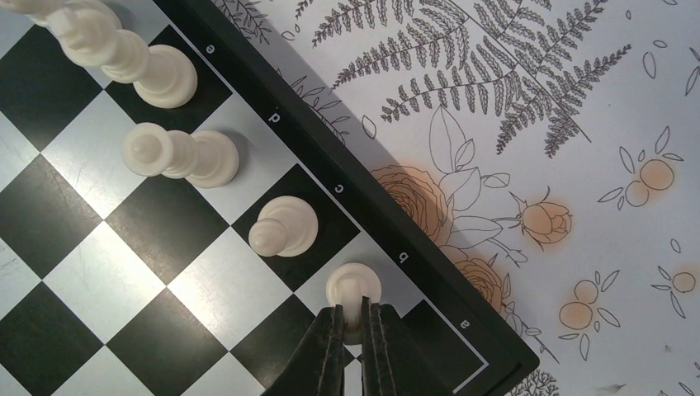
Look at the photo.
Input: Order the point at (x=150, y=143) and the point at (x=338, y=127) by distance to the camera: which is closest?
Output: the point at (x=150, y=143)
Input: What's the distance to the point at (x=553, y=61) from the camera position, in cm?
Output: about 13.1 centimeters
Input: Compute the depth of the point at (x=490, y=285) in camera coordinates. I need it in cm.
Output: about 13.7 centimeters
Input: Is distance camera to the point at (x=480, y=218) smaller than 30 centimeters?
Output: yes
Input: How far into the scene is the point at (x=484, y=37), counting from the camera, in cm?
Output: about 13.1 centimeters
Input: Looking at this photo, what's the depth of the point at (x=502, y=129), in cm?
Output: about 13.3 centimeters
